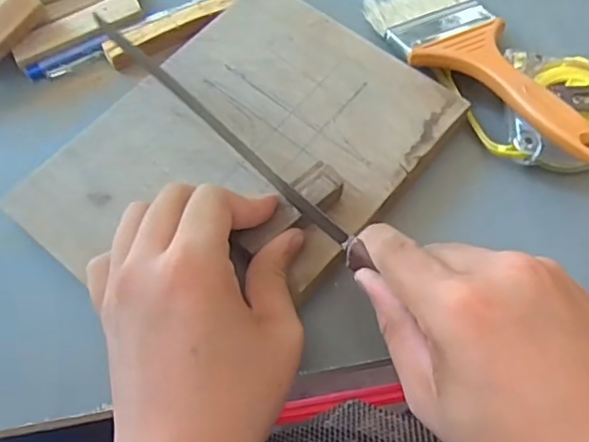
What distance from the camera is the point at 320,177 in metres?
0.30

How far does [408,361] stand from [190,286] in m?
0.09

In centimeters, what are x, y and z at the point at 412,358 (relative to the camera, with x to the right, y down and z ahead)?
(4.8, 5.5, 23.2)

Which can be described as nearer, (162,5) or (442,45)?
(442,45)

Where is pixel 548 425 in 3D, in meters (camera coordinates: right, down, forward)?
(0.085, 0.068, 0.191)

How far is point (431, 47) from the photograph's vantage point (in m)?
0.34

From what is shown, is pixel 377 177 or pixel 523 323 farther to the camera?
pixel 377 177

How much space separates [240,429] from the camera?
0.736ft

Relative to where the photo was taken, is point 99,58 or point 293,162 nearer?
point 293,162

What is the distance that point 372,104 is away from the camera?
0.34 m

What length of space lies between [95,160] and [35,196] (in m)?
0.04

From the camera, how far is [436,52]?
1.125 feet

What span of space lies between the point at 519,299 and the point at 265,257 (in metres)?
0.12

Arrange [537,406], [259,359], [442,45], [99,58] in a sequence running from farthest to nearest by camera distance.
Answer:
[99,58] → [442,45] → [259,359] → [537,406]

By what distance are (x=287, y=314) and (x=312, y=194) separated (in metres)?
0.07

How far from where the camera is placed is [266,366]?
23.7cm

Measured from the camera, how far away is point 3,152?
37.8 centimetres

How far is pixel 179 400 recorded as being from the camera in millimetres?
219

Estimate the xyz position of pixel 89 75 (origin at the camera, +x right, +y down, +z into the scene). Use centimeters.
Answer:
(-13.2, -9.4, 38.1)

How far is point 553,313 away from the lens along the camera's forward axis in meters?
0.20

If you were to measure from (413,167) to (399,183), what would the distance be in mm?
14

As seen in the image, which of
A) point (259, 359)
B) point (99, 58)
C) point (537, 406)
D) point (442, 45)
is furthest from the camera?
point (99, 58)

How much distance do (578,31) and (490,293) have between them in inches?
10.49
